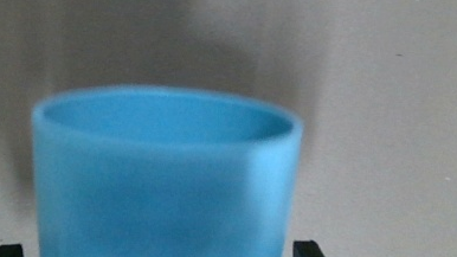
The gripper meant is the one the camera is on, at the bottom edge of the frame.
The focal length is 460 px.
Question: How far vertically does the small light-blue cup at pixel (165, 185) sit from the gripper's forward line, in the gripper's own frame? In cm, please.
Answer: 4.1 centimeters up.

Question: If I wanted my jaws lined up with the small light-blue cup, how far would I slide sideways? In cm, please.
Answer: Around 0.4 centimeters to the right.

